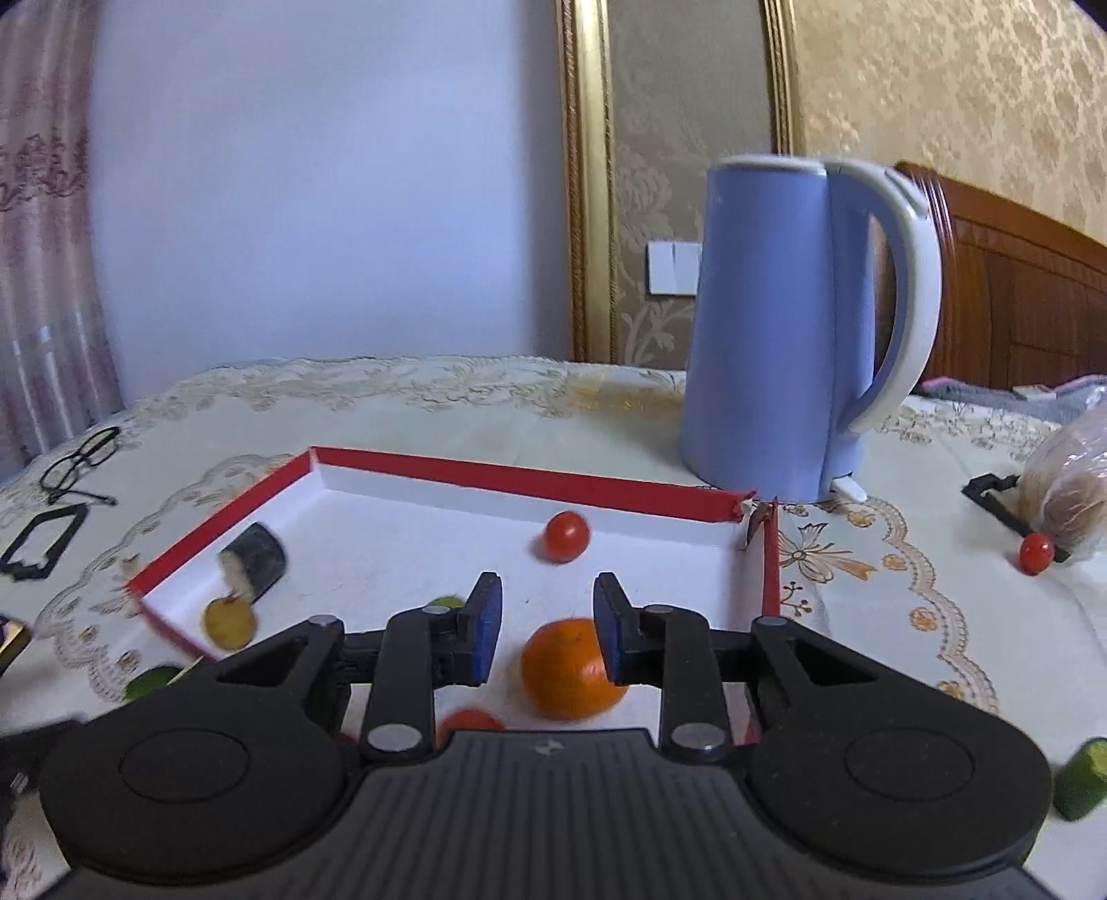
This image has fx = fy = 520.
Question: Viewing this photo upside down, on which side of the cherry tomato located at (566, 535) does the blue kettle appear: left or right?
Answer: left

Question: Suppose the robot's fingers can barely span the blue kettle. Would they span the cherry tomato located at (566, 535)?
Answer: yes

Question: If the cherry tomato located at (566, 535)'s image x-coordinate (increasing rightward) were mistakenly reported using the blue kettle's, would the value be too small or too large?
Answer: too large

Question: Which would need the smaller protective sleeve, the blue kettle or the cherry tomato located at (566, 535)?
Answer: the cherry tomato

